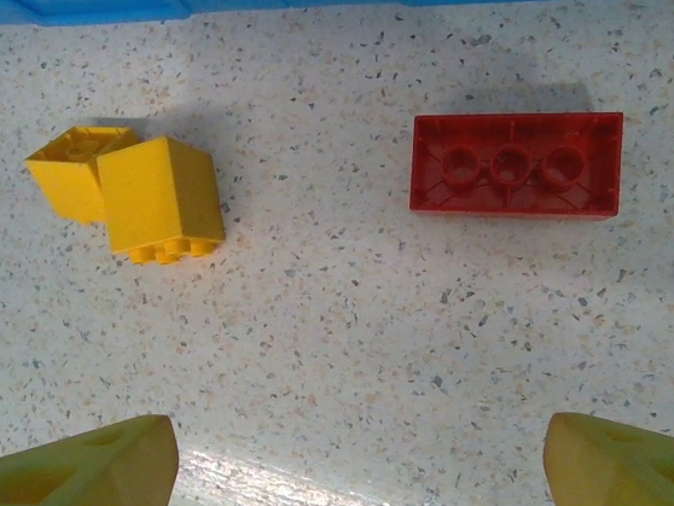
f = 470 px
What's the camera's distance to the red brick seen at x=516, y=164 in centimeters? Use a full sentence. The z-distance from the camera to the red brick seen at x=516, y=164 is 15.6 centimeters.
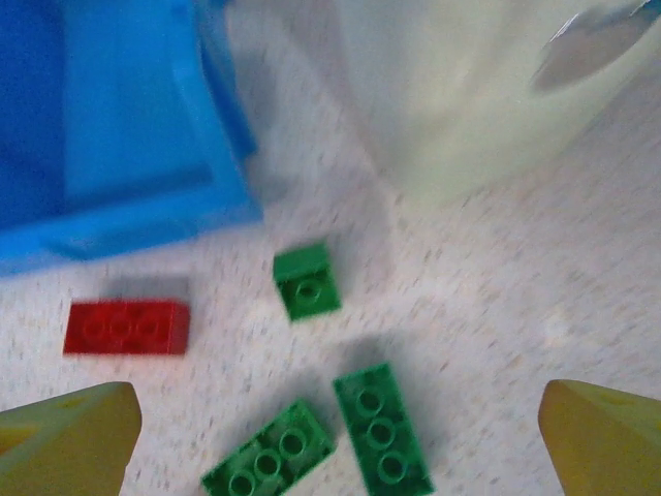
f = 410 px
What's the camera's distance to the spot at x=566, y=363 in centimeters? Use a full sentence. The z-distance from the camera to the spot at x=566, y=363 is 21.9 centimeters.
